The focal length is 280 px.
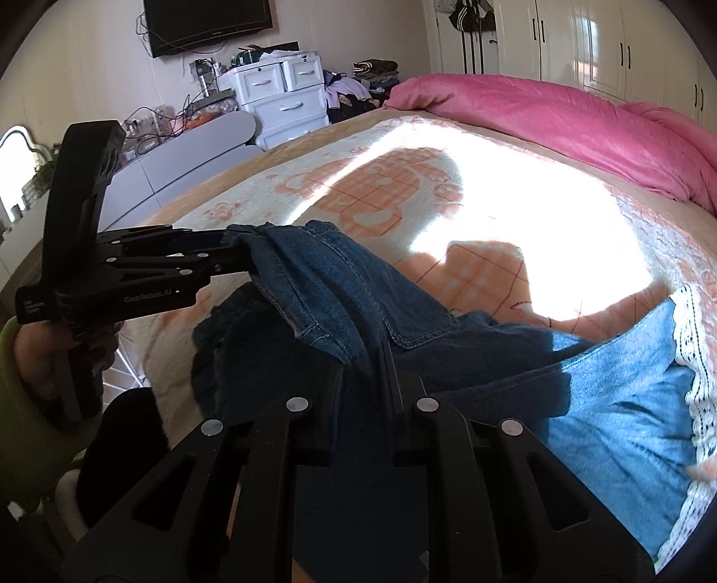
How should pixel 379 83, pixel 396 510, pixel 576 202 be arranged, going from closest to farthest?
pixel 396 510, pixel 576 202, pixel 379 83

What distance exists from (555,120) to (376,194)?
0.580m

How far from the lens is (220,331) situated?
0.206m

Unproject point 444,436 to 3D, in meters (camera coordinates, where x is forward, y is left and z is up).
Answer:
(0.060, -0.022, -0.038)

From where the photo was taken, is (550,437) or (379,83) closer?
(550,437)

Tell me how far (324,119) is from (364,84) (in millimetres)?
617

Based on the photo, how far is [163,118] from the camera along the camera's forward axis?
3.231 feet

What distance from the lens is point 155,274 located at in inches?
4.48

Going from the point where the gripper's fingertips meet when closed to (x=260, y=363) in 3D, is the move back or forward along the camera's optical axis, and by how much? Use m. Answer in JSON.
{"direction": "forward", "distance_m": 0.057}

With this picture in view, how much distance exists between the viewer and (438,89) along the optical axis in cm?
67.9

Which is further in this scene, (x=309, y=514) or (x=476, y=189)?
(x=476, y=189)

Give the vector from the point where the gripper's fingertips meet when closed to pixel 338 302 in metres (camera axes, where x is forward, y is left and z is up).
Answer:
(0.004, 0.011, 0.028)

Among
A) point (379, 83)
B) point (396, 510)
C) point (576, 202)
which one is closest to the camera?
point (396, 510)

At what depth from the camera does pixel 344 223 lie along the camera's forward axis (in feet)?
1.115

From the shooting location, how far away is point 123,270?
0.104 meters

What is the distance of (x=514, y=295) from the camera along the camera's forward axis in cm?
22.8

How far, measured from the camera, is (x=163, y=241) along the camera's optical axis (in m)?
0.170

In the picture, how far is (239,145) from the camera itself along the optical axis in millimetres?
1150

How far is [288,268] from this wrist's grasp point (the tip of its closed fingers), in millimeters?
63

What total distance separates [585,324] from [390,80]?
2.374m

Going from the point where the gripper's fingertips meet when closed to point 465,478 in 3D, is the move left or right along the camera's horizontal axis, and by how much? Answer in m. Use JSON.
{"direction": "right", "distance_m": 0.022}

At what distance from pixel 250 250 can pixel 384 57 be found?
2.831 m

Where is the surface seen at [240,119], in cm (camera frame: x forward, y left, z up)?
(108.9, 58.4, 81.9)

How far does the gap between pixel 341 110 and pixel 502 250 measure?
1597 mm

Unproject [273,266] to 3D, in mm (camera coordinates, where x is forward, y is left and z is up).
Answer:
(148, 48, 11)

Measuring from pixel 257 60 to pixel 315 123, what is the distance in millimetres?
549
